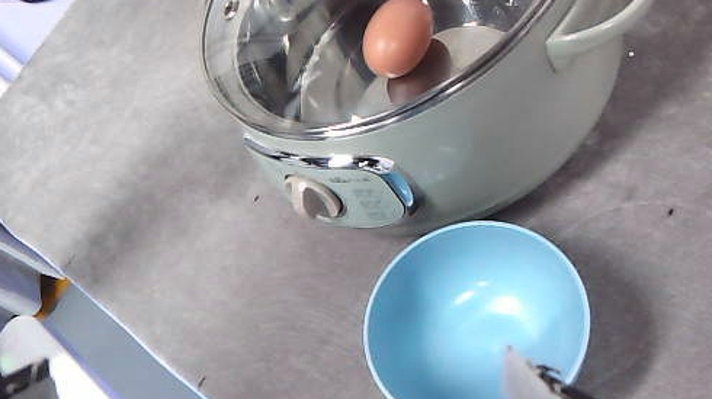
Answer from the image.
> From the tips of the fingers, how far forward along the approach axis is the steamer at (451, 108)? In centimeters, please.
21.6cm
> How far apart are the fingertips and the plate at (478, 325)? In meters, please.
0.286m
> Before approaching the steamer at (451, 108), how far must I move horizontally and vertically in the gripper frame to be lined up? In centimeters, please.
Right: 8.2cm / up: 2.0cm
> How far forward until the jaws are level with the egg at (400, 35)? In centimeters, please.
33.3cm
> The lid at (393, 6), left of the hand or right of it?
Right
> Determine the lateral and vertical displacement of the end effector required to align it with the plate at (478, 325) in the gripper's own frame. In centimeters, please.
Right: 11.6cm / down: 11.3cm
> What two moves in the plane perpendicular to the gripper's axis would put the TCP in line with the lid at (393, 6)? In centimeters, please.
Right: 7.0cm / up: 6.6cm
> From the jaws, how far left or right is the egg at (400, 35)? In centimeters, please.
Right: 7.4cm
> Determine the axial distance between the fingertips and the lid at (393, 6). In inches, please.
13.6in
